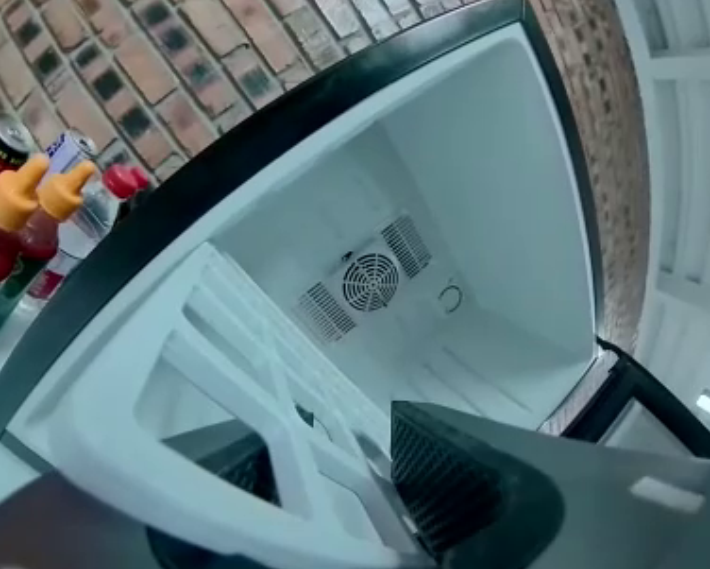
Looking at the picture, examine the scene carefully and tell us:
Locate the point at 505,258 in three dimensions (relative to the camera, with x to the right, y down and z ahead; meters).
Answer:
(0.182, -0.031, 0.322)

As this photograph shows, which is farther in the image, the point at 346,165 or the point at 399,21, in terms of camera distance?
the point at 399,21

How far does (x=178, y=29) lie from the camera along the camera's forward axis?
0.286m

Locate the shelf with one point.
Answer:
(212, 403)

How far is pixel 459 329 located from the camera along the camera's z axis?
0.452m

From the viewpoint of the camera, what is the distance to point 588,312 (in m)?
0.260

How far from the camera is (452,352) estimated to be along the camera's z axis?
0.431m

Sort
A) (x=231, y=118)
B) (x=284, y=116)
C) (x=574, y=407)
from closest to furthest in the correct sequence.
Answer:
1. (x=284, y=116)
2. (x=574, y=407)
3. (x=231, y=118)

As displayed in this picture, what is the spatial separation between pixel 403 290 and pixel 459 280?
0.338 ft

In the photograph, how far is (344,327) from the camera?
39.4 centimetres

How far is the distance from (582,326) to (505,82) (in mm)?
272

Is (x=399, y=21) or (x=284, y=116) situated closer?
(x=284, y=116)

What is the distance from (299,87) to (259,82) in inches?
14.15

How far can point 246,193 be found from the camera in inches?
4.41

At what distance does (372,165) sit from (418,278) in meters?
0.174

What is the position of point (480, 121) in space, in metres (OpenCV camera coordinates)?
(0.107, -0.137, 0.210)

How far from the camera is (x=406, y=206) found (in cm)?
36.9

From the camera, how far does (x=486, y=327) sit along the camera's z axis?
0.427m
